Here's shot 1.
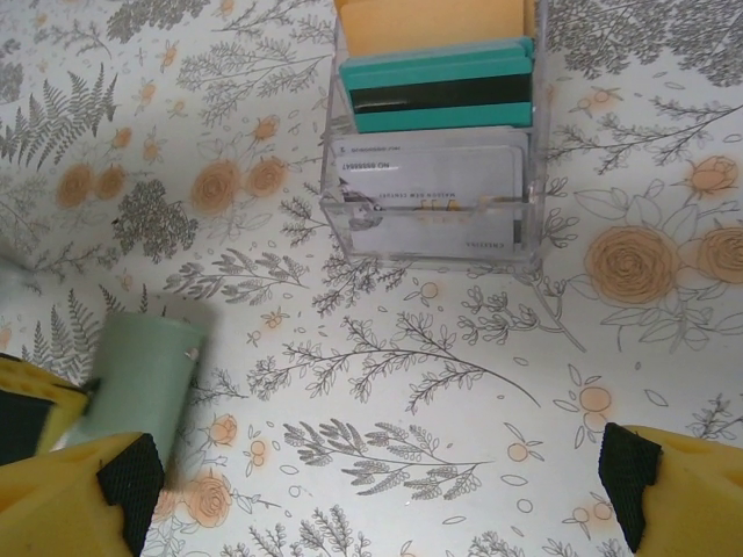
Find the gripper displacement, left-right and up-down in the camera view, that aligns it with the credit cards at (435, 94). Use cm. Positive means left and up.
[-2.8, 6.0]
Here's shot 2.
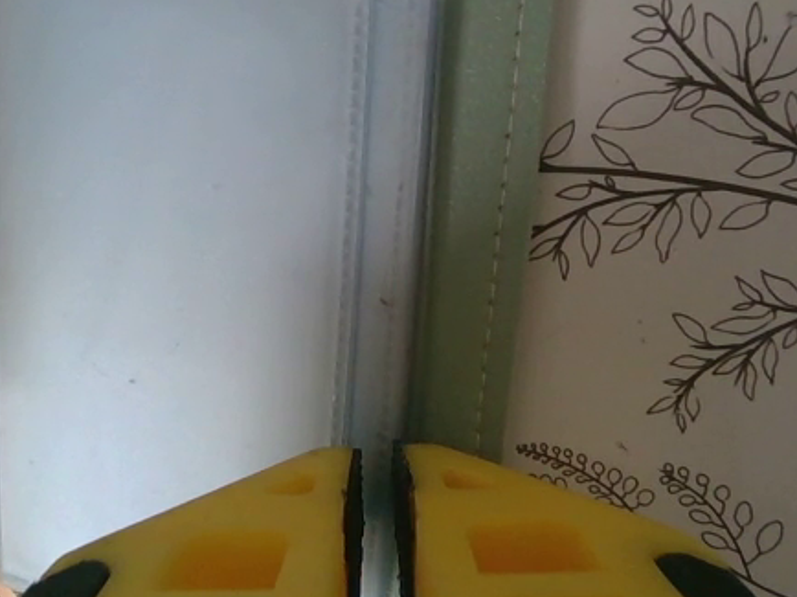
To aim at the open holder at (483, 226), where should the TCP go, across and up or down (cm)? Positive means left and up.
[-1.3, 3.1]
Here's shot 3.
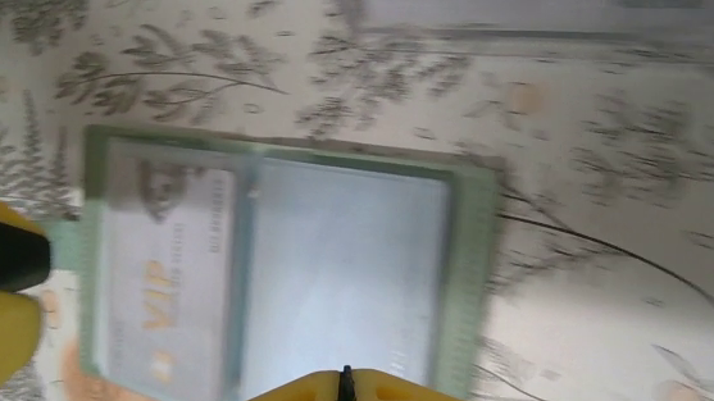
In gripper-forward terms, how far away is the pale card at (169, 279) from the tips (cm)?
8.4
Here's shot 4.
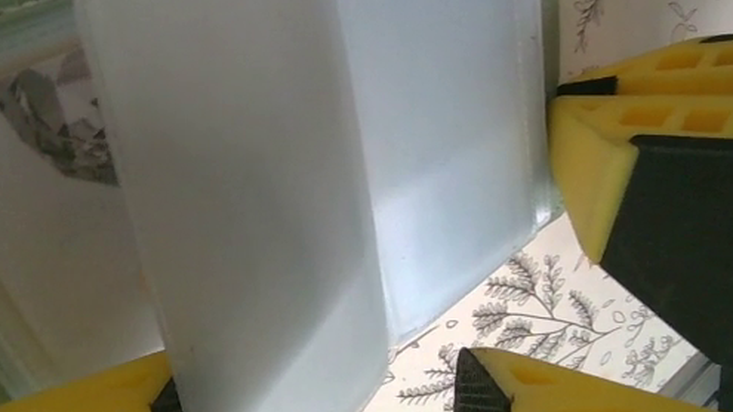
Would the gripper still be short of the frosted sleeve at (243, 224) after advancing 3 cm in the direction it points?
no
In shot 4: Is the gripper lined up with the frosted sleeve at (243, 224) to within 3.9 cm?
yes
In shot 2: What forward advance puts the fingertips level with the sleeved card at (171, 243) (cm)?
1.6
